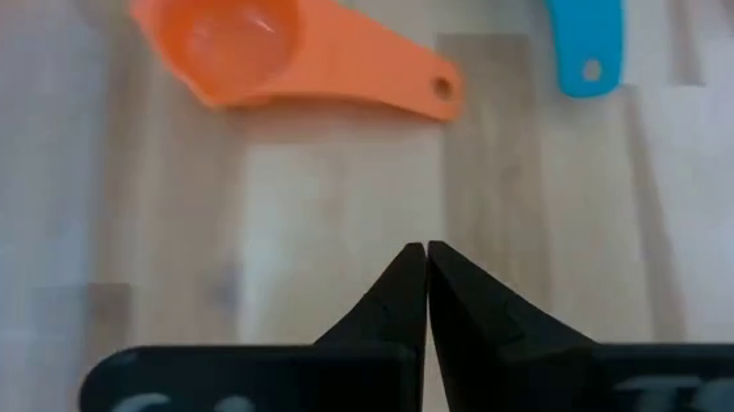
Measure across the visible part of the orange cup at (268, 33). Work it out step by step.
Actual span ~ 10.6 cm
Endpoints: (140, 26), (412, 42)
Span in pixels = sqrt((412 - 140)**2 + (42 - 26)**2) = 272 px
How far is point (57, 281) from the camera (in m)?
0.17
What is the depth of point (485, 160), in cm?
19.2
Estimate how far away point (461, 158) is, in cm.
19.1
